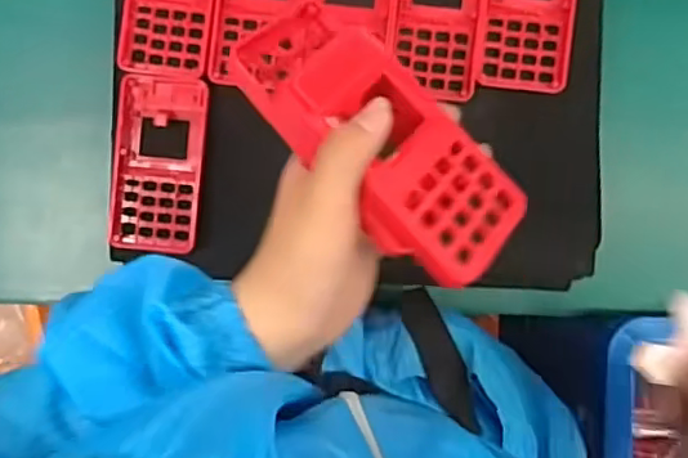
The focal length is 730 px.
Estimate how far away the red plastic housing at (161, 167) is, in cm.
52.1
